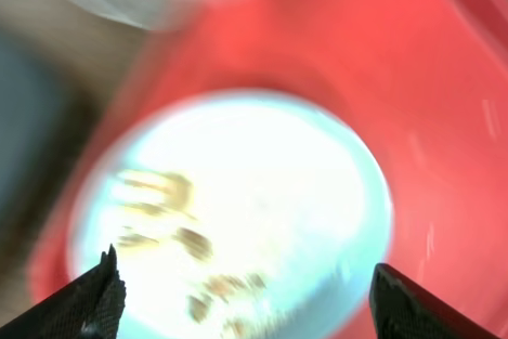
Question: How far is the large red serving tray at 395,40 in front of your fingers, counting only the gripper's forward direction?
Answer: 14.8 centimetres in the pointing direction.

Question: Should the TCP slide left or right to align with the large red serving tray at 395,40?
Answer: Hmm, right.

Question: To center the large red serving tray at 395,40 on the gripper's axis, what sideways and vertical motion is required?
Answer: You'd move 9.0 centimetres right and 4.3 centimetres up.

